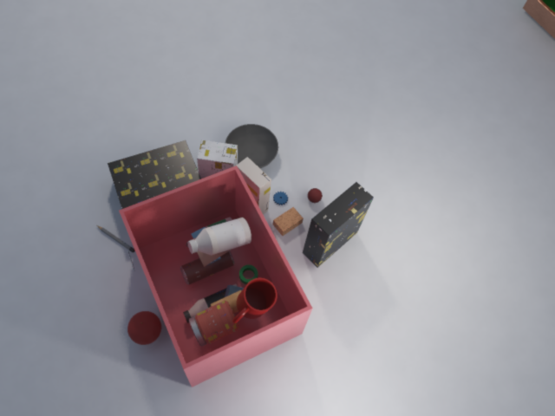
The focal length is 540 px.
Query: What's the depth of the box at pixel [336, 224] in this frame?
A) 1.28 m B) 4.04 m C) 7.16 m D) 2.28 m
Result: A)
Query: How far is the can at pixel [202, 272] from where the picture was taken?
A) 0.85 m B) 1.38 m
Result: B)
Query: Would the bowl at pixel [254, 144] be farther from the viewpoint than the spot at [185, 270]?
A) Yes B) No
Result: A)
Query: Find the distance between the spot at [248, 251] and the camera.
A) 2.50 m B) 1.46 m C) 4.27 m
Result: B)
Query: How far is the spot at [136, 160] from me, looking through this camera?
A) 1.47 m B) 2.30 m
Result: A)
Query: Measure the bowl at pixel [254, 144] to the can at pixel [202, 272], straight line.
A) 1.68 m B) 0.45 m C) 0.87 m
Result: B)
